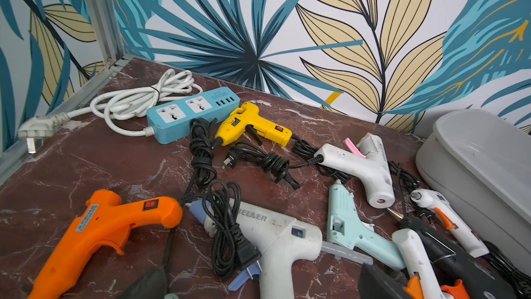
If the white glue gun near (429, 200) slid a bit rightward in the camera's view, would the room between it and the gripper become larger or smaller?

larger

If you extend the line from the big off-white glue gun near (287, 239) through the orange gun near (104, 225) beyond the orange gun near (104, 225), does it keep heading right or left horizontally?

left

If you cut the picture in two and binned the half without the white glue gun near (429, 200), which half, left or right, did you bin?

left

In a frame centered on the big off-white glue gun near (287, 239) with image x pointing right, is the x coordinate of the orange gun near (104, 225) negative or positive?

negative

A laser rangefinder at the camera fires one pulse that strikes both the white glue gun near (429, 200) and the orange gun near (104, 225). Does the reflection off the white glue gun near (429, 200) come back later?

yes

